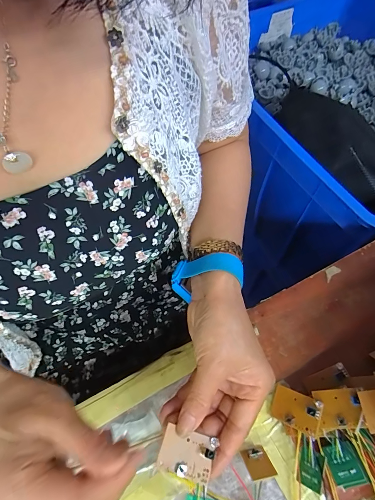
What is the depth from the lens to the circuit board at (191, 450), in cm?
22.0
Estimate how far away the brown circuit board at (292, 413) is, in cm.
27.1
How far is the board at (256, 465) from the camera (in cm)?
25.7
